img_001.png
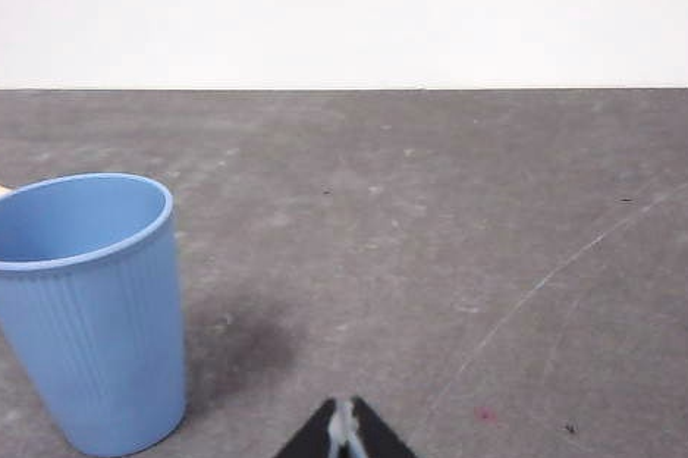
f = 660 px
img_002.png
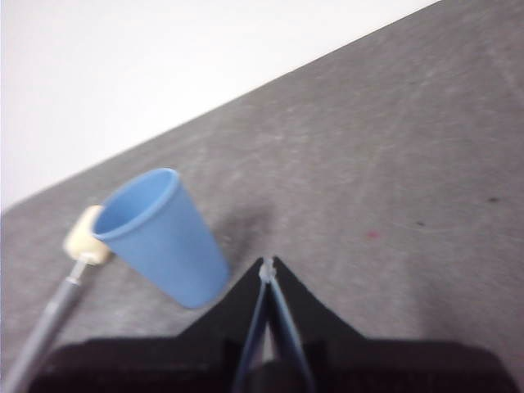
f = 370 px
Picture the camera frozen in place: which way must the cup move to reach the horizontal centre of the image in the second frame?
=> right
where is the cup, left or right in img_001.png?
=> left
